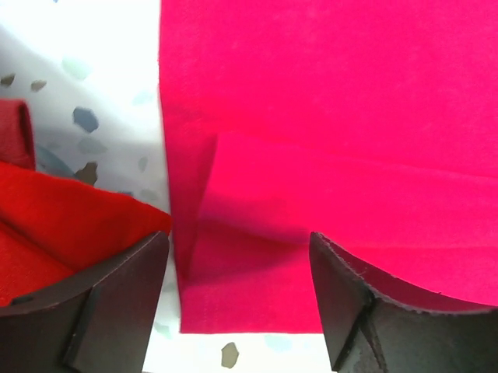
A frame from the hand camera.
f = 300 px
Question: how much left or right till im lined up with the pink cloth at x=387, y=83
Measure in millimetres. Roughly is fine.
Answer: About 84 millimeters to the right, I think.

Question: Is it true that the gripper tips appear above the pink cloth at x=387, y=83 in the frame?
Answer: No.

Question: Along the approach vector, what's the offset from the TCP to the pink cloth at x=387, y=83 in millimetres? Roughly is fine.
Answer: Looks like 77 millimeters.

